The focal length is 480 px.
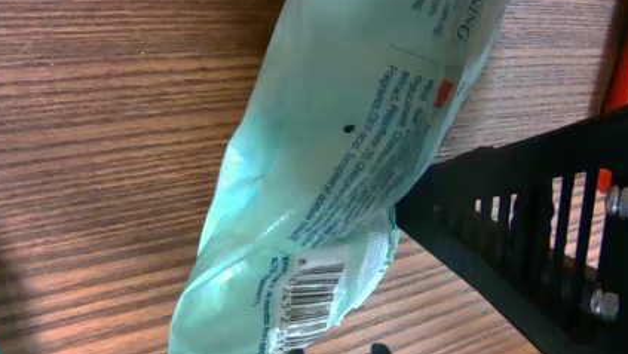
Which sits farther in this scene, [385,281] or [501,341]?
[501,341]

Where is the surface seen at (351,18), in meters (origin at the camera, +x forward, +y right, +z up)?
(0.091, 0.007, 0.029)

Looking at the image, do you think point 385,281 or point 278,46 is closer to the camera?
point 278,46

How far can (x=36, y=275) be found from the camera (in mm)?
112

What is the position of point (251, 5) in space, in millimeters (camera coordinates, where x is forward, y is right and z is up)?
(111, -14, 38)

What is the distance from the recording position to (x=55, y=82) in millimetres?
100

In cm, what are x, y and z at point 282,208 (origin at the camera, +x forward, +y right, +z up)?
(9.9, -0.6, -0.7)

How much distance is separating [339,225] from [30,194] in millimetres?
66

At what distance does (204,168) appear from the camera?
120 millimetres

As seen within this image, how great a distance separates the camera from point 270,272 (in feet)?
0.338

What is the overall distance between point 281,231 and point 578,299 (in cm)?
6.9

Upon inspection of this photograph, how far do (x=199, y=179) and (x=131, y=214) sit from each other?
18 millimetres

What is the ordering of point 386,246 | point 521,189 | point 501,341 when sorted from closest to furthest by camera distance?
point 521,189
point 386,246
point 501,341

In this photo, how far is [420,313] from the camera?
181 millimetres

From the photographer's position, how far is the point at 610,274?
3.50 inches

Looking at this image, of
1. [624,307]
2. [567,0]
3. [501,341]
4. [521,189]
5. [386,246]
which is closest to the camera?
[624,307]

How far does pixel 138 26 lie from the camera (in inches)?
4.03

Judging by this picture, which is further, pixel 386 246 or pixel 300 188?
pixel 386 246

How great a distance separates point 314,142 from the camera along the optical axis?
0.097 meters

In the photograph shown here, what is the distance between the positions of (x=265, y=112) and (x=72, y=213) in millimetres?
50

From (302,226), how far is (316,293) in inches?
0.79

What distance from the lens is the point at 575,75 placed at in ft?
0.551

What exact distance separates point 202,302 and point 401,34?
0.222 ft
